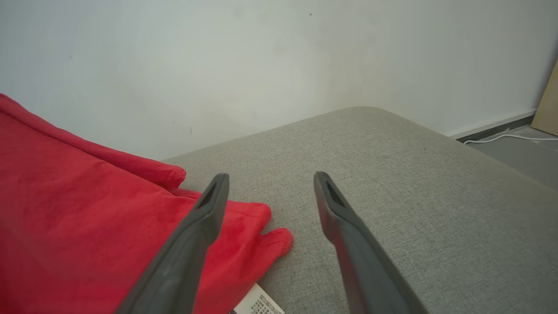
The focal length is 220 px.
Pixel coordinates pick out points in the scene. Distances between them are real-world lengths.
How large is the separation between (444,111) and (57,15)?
1.029m

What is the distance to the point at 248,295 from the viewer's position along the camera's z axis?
0.180 metres

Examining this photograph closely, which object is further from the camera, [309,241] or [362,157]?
[362,157]

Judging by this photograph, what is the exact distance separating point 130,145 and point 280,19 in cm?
51.0

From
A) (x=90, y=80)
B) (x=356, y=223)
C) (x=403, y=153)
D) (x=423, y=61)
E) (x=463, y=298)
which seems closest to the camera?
(x=356, y=223)

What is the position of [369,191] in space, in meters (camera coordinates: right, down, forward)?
(0.101, 0.020, 0.242)

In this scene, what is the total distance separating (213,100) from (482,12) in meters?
0.733

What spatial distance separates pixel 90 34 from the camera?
44.2 centimetres

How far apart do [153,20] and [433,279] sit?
65.0cm

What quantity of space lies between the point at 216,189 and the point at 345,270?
2.46 inches

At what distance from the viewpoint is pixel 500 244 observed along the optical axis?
169mm

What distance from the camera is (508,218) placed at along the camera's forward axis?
185 millimetres

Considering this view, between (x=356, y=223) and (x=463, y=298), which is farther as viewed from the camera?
(x=463, y=298)

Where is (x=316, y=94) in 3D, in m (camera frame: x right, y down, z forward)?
(0.100, -0.220, 0.595)

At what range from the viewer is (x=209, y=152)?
410 millimetres

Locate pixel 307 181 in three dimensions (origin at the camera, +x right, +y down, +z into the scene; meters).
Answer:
(0.034, 0.010, 0.274)

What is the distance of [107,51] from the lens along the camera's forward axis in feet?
1.526

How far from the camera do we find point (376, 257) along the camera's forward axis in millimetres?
66

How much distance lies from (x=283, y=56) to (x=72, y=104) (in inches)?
21.14

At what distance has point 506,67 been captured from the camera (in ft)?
1.963

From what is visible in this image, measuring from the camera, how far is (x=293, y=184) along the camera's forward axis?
0.274 meters

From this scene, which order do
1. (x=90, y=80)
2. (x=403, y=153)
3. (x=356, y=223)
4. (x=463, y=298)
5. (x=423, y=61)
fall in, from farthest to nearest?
(x=423, y=61) > (x=90, y=80) > (x=403, y=153) > (x=463, y=298) > (x=356, y=223)
